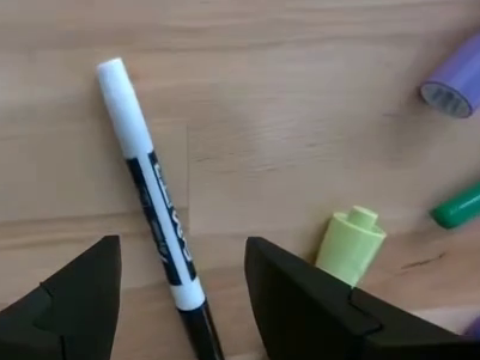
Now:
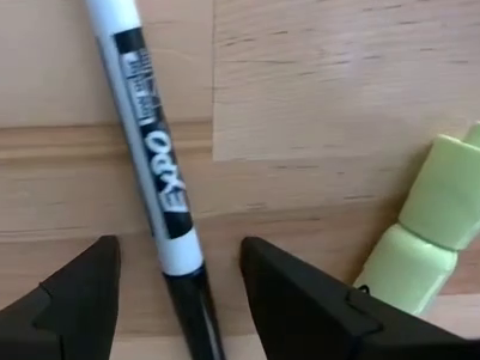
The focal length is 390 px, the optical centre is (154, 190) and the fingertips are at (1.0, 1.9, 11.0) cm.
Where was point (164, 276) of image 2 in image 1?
[179, 312]
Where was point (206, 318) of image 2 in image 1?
[211, 340]
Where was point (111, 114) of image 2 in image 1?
[131, 205]
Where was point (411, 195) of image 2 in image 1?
[320, 253]
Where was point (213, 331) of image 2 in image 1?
[217, 351]
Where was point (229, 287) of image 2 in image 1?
[227, 320]
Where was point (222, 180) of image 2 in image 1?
[199, 246]
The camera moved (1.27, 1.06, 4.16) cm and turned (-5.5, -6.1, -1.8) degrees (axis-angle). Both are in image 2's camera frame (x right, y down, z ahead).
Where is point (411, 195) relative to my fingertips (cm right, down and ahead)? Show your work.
Same point in image 1: (320, 253)
Lens distortion: small
With the camera's turn undone = (320, 253) rotated by (5.5, 6.1, 1.8) degrees = (368, 223)
Parallax in x = 368 - 411 = -43 px
Pixels from centre = 368 - 154 = 214 px
Depth = (focal length × move right - pixels from centre × move ahead) / parallax = (390 × 1.27 - 214 × 4.16) / (-43) = (495.3 - 890.24) / (-43) = -394.94 / (-43) = 9.2 cm
Right of the camera = (x - centre x) × depth / focal length = (411 - 154) × 9.2 / 390 = 6.1 cm
Down from the camera = (y - centre y) × depth / focal length = (195 - 190) × 9.2 / 390 = 0.1 cm
From the fingertips = (right, down, depth) - fingertips = (6.1, 0.1, 9.2) - (1.0, 1.9, 11.0) = (5.1, -1.8, -1.8) cm
Would the fingertips close on that exact spot? no
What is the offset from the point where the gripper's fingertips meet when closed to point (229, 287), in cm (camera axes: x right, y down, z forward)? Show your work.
Same point in image 1: (227, 320)
Lens distortion: too large to triangulate
Depth by eye ≈ 11.0 cm
Right of the camera = (x - centre x) × depth / focal length = (229 - 154) × 11.0 / 390 = 2.1 cm
Down from the camera = (y - centre y) × depth / focal length = (287 - 190) × 11.0 / 390 = 2.7 cm
From the fingertips = (right, down, depth) - fingertips = (2.1, 2.7, 11.0) - (1.0, 1.9, 11.0) = (1.1, 0.8, 0.0) cm
Would the fingertips close on that exact spot? yes
